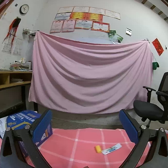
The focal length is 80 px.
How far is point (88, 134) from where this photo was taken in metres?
0.275

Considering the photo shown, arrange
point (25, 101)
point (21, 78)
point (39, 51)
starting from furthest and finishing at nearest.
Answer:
point (25, 101) → point (39, 51) → point (21, 78)

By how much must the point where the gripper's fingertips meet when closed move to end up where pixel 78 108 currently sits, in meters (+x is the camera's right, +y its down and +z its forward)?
(-0.068, 0.266, 0.851)

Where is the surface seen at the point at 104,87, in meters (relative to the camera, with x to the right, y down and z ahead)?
(0.260, 0.048, 0.966)

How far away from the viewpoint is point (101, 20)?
93.5 cm

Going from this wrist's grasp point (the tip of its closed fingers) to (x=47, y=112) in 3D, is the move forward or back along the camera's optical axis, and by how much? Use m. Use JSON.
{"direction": "back", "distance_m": 0.036}

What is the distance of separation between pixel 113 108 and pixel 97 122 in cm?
32.4

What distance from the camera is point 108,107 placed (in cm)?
97.7

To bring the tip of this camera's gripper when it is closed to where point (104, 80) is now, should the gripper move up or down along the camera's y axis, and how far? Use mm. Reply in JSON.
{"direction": "up", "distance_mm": 88}

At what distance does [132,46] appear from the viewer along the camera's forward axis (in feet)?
3.024

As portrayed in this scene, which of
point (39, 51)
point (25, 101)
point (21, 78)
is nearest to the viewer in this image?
point (21, 78)

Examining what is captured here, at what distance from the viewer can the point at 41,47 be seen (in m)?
0.900

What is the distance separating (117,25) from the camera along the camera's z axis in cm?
93.2

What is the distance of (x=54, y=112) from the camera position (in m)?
1.077

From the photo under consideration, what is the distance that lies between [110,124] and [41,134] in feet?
4.085

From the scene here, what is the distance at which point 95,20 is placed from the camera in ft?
3.078

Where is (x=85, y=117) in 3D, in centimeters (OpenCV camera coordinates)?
(2.3, 48.1, 107.9)

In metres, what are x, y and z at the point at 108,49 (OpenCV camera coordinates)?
(0.314, -0.460, 0.939)

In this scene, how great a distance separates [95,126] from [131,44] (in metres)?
1.348

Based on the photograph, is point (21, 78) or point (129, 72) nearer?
point (21, 78)

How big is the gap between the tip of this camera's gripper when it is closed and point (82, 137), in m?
0.204

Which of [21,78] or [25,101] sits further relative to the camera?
[25,101]

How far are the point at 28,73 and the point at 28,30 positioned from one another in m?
0.780

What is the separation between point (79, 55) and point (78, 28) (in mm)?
481

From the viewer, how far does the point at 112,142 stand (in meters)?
0.229

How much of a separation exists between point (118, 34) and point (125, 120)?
1.272 meters
